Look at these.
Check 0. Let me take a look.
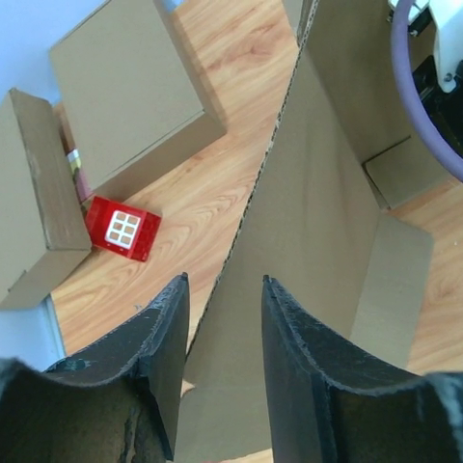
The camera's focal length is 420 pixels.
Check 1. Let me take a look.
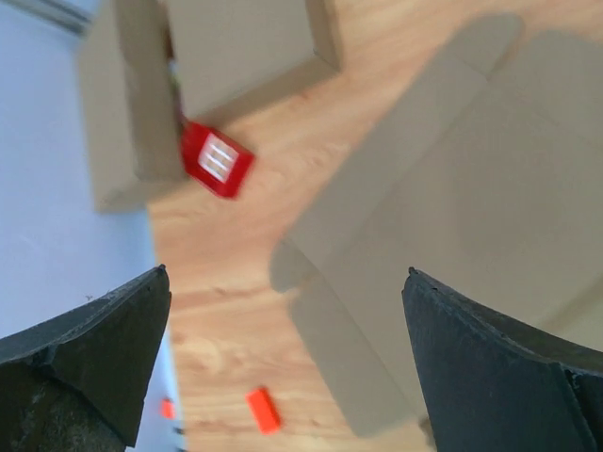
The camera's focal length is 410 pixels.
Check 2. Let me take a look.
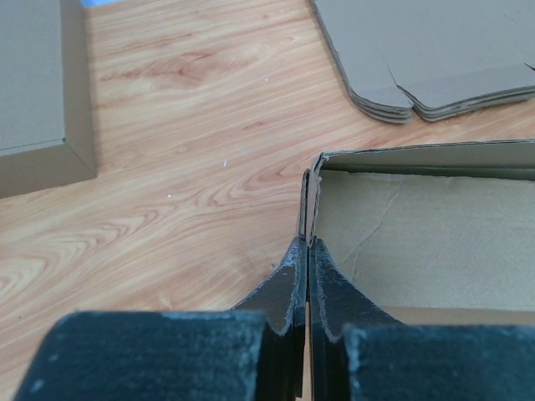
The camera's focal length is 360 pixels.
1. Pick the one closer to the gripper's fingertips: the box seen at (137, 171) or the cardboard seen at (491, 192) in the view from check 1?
cardboard
